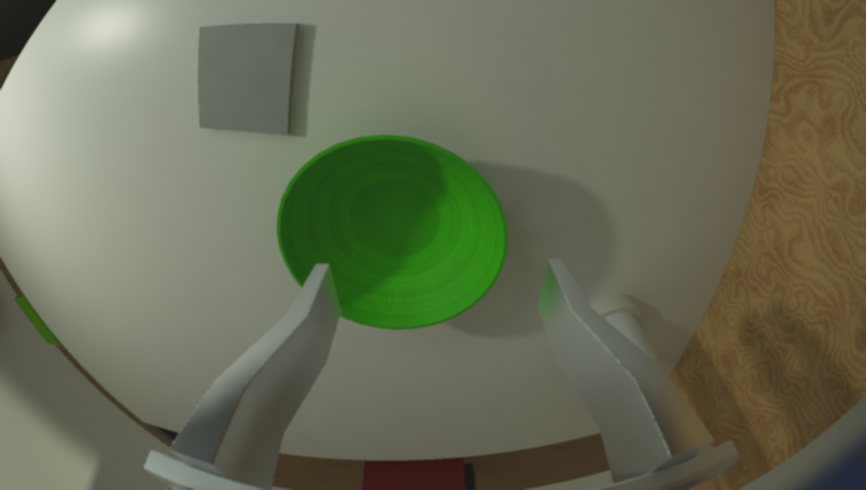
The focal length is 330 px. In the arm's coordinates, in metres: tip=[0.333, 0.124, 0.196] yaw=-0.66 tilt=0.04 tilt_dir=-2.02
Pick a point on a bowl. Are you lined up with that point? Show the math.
Bowl: at (394, 230)
Where the gripper would land: (434, 152)
Gap right in the image ≈ -0.036 m
Gap up in the image ≈ -0.082 m
Image right, in the arm's axes = (cos(yaw), sin(yaw)) = (cos(-0.66), sin(-0.66)) = (0.790, -0.613)
Image up, in the arm's axes = (-sin(yaw), cos(yaw)) = (0.613, 0.790)
Move = gap right * image right + gap up * image up = -0.036 * (0.790, -0.613) + (-0.082) * (0.613, 0.790) = (-0.079, -0.043) m
New position = tip + move = (0.333, 0.124) + (-0.079, -0.043) = (0.254, 0.081) m
Distance to move = sqrt((-0.079)^2 + (-0.043)^2) = 0.090 m
Lined up (within 0.02 m)? 0.090 >= 0.02, so no
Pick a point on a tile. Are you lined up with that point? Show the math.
Tile: at (246, 77)
Where the gripper would land: (434, 152)
Gap right in the image ≈ -0.142 m
Gap up in the image ≈ 0.063 m
Image right, in the arm's axes = (cos(yaw), sin(yaw)) = (cos(-0.66), sin(-0.66)) = (0.790, -0.613)
Image up, in the arm's axes = (-sin(yaw), cos(yaw)) = (0.613, 0.790)
Move = gap right * image right + gap up * image up = -0.142 * (0.790, -0.613) + 0.063 * (0.613, 0.790) = (-0.074, 0.137) m
New position = tip + move = (0.333, 0.124) + (-0.074, 0.137) = (0.259, 0.261) m
Distance to move = sqrt((-0.074)^2 + 0.137^2) = 0.156 m
Lined up (within 0.02 m)? 0.156 >= 0.02, so no
